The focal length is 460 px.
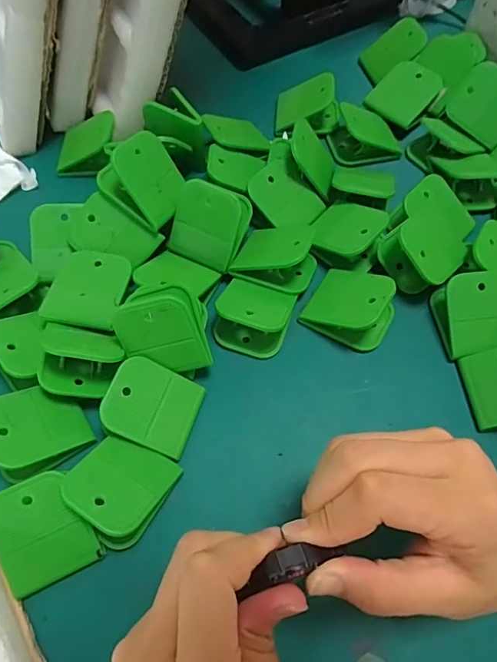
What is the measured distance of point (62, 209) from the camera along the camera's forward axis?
0.33 metres

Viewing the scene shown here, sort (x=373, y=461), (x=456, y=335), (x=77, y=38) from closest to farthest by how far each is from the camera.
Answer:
(x=373, y=461), (x=456, y=335), (x=77, y=38)

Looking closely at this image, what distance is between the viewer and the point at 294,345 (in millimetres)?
310

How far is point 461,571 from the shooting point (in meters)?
0.18

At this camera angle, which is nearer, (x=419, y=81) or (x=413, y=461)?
(x=413, y=461)

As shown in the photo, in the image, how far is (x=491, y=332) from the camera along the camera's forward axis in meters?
0.30

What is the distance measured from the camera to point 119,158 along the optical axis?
0.29 m

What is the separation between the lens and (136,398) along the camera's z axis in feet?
0.89

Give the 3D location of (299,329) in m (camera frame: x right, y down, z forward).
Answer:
(0.035, -0.001, 0.315)

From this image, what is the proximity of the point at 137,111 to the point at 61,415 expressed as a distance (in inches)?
9.53

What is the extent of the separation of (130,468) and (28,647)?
0.10 metres

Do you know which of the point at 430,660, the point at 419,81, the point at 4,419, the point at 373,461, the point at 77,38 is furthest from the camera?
the point at 419,81

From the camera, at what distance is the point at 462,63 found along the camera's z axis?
383 mm

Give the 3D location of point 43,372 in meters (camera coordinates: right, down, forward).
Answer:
(-0.123, 0.025, 0.274)

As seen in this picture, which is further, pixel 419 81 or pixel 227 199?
pixel 419 81

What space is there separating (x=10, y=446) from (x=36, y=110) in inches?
10.55

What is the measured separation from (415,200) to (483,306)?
9.1 centimetres

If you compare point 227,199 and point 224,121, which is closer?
point 227,199

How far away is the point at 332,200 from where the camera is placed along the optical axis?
36.3 centimetres

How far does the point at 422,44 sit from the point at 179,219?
0.905 ft

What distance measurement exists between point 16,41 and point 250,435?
1.054 feet

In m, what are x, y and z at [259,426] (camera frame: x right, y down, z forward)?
(0.007, 0.060, 0.286)

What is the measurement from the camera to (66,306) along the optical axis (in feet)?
0.96
